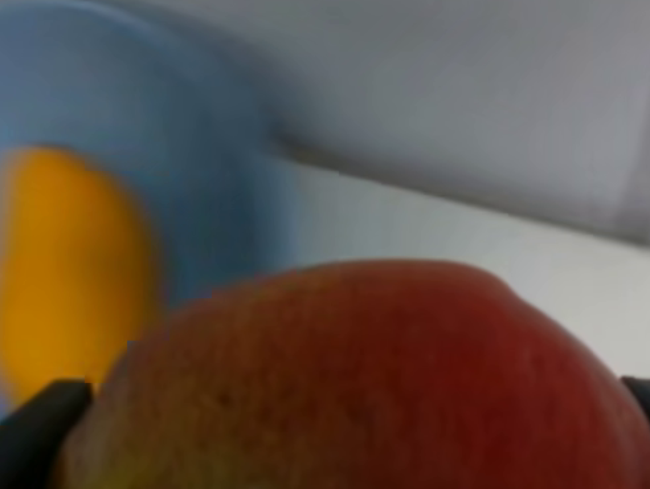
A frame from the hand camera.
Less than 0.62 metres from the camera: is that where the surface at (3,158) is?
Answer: Yes.
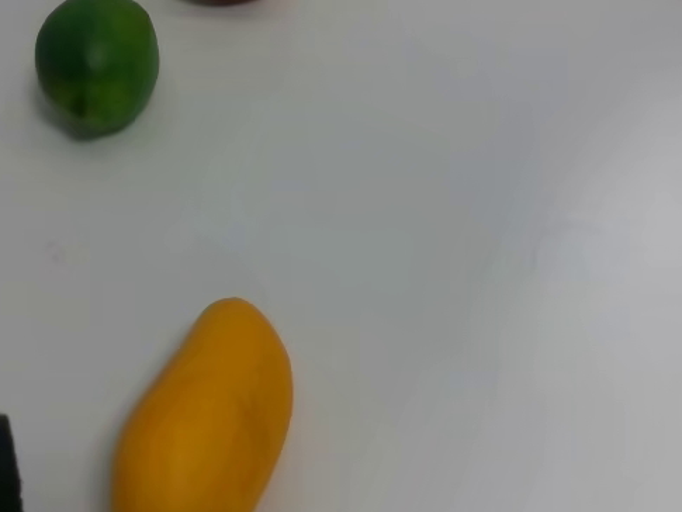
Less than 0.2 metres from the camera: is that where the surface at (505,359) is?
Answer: No.
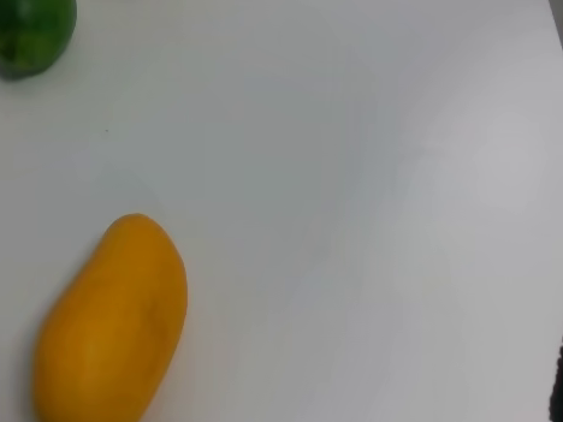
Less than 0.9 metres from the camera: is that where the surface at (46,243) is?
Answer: Yes.
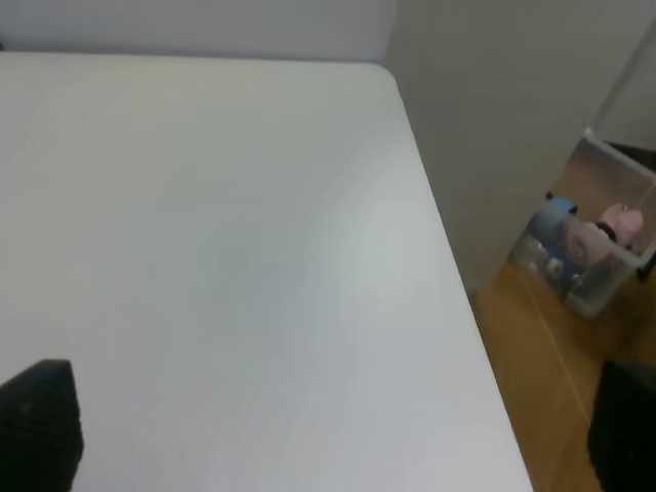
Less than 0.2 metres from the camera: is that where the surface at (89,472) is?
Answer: No.
